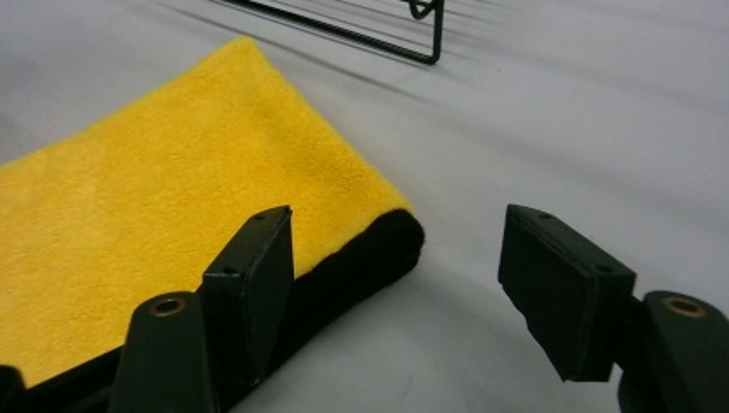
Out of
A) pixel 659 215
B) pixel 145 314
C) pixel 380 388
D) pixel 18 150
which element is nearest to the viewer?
pixel 145 314

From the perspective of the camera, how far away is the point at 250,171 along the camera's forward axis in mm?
167

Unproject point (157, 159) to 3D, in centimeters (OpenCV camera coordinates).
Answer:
(-9.9, -2.2, 17.8)

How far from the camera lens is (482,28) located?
0.694 feet

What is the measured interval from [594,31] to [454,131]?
0.107 meters

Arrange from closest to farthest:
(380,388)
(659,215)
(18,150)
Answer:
(380,388), (659,215), (18,150)

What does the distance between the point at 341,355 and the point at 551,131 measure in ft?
0.423

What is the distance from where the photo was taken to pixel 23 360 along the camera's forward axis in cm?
12.5

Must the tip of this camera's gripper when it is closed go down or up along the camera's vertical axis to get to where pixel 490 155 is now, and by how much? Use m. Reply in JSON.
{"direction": "up", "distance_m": 0.028}

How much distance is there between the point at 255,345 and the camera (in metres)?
0.066

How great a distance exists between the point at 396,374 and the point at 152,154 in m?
0.151

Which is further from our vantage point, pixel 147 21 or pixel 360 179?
pixel 147 21

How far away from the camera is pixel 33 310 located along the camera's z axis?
13.8cm

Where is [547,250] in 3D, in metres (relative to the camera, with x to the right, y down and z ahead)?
(0.038, 0.009, 0.077)

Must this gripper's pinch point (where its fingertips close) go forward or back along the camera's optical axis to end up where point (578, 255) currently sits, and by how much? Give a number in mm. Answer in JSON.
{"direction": "back", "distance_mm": 42}

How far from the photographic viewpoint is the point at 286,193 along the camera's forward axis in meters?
0.158

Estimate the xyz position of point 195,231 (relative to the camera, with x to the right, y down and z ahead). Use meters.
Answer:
(-0.069, 0.010, 0.153)

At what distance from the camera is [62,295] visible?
0.141 meters

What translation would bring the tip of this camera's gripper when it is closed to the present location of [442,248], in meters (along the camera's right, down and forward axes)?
(0.020, 0.009, 0.026)

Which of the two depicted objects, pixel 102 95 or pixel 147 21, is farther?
pixel 147 21

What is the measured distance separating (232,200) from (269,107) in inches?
2.12

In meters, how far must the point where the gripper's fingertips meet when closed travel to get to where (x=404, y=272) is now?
0.029

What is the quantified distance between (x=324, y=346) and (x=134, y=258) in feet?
0.276

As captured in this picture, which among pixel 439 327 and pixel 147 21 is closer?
pixel 439 327

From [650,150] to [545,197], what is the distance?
5.2 centimetres

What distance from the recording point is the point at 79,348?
115 millimetres

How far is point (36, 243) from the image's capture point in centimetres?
15.6
